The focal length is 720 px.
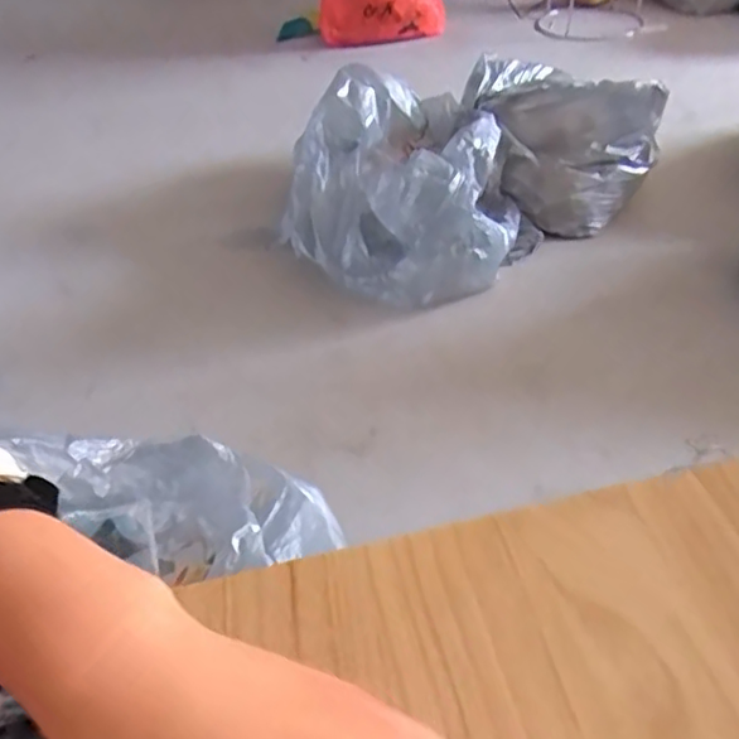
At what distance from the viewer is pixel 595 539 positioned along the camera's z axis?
329 mm

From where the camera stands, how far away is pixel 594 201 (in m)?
1.391

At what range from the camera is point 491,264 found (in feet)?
4.168

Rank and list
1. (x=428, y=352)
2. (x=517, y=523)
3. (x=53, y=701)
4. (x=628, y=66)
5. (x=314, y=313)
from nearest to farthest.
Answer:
(x=53, y=701) → (x=517, y=523) → (x=428, y=352) → (x=314, y=313) → (x=628, y=66)

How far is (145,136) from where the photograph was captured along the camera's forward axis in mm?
2211

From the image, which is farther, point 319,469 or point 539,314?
point 539,314

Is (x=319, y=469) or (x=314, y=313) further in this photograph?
(x=314, y=313)

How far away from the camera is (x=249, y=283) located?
4.798 ft

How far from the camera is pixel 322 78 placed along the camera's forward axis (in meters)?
2.275

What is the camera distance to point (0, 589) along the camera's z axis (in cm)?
20.5

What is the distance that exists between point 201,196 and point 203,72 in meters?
1.181

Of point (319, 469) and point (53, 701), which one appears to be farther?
point (319, 469)

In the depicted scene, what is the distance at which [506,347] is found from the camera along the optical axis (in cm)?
120.4

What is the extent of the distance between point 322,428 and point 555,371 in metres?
0.384

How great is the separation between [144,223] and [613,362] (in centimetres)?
113.0

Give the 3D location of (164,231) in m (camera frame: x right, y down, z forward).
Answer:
(-0.475, -0.320, 1.659)

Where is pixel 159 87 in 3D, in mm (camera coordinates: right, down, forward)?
(-685, -920, 2336)

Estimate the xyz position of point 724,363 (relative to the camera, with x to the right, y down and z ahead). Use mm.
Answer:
(555, -9, 1119)

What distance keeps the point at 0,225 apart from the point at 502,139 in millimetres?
1395

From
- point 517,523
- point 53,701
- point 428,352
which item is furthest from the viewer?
point 428,352

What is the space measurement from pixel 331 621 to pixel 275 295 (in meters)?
1.148

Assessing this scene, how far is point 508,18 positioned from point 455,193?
1508 mm

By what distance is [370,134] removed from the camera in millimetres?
1439
